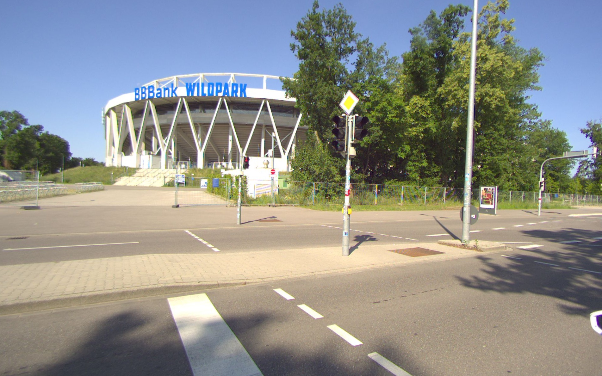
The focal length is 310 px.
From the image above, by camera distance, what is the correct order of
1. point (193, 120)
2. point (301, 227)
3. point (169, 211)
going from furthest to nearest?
point (193, 120) → point (169, 211) → point (301, 227)

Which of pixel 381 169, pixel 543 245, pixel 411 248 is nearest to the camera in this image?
pixel 411 248

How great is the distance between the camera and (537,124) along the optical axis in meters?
45.5

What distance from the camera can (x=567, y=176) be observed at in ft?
229

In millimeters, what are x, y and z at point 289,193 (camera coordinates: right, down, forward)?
(-1033, 463, 27655)

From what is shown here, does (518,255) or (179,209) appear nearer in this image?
(518,255)

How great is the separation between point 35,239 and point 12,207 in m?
10.3

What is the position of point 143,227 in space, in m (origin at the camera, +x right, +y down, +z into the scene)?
(-6.04, 1.46, 11.99)

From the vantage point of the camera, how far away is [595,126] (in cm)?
7748

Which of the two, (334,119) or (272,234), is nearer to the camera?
(334,119)

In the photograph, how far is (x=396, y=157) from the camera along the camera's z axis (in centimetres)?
3941

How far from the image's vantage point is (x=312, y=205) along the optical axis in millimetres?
23631

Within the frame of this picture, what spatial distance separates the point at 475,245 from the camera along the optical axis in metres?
8.53

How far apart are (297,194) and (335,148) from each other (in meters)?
19.2

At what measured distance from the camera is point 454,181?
124ft

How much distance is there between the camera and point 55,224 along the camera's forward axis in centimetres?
1204

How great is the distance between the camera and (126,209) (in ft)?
56.4

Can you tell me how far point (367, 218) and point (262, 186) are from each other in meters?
17.5

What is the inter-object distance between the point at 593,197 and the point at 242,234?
8129 centimetres

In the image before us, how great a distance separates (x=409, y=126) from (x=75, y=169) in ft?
252

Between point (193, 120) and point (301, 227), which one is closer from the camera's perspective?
point (301, 227)

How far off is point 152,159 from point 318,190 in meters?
65.9

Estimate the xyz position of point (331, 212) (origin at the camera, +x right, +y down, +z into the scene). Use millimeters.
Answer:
(1978, 1521, 19996)
